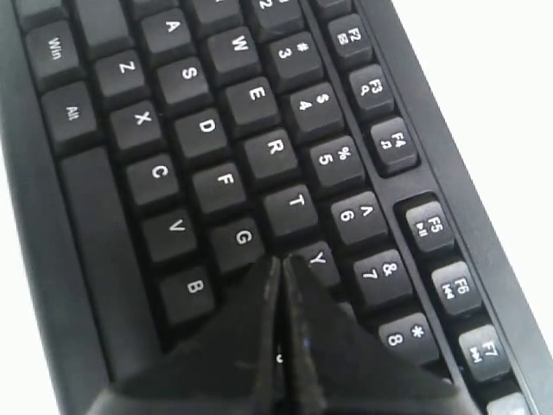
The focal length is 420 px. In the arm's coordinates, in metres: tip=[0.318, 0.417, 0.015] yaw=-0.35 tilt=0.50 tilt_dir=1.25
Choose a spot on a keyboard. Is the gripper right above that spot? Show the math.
Keyboard: pixel (188, 138)
Where the gripper would land: (281, 307)
Offset right in the image ~ -0.029 m
Offset up in the image ~ 0.051 m
Image right, in the arm's axes = (cos(yaw), sin(yaw)) = (cos(-0.35), sin(-0.35)) = (0.939, -0.343)
Image up, in the arm's axes = (-sin(yaw), cos(yaw)) = (0.343, 0.939)
Move = offset right * image right + offset up * image up = -0.029 * (0.939, -0.343) + 0.051 * (0.343, 0.939) = (-0.010, 0.058) m
Goal = tip + move = (0.318, 0.417) + (-0.010, 0.058) = (0.308, 0.475) m
Distance to move = sqrt((-0.010)**2 + 0.058**2) = 0.059 m
Lined up (within 0.02 m)? 0.059 >= 0.02, so no
